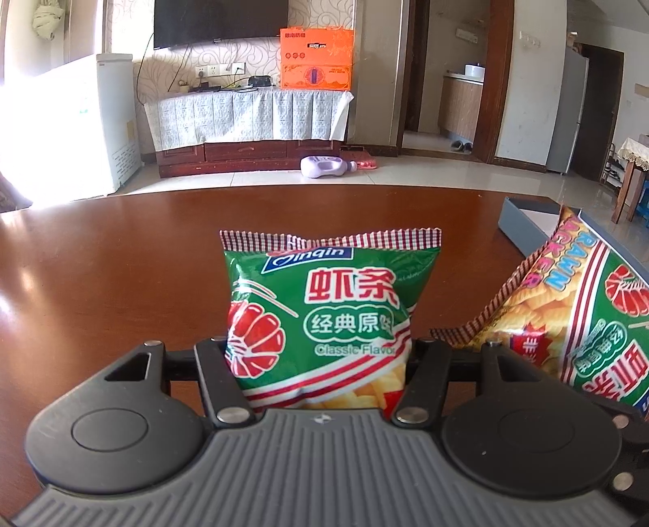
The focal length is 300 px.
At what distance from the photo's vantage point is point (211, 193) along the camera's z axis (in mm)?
383

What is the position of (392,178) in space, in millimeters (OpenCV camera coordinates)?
(441, -474, 1837)

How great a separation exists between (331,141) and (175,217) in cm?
161.4

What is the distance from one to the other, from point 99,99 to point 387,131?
2.033m

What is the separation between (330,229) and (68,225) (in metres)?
0.372

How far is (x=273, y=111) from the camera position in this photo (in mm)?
1619

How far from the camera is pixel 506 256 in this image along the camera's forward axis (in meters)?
0.291

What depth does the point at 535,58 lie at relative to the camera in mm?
1854

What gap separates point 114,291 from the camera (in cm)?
22.2

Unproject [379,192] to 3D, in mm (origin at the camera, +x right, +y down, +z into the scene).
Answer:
(79, -86, 415)

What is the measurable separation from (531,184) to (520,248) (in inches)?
98.24

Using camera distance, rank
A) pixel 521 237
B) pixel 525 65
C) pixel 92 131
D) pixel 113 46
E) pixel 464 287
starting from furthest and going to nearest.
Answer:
pixel 525 65, pixel 113 46, pixel 92 131, pixel 521 237, pixel 464 287

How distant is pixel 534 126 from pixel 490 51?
86.7 cm

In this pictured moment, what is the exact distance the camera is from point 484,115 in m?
2.377

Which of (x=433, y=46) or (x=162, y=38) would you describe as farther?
(x=433, y=46)

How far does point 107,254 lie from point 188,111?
1.628 m

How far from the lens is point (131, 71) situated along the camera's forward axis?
1488mm

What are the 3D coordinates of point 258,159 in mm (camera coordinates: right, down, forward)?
(-402, -586, 1801)

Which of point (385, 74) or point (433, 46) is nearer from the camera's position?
point (385, 74)

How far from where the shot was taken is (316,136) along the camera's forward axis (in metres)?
1.752

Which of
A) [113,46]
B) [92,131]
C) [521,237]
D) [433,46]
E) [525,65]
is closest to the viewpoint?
[521,237]

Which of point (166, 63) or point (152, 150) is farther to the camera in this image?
point (152, 150)

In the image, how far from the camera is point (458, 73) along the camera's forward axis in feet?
10.041
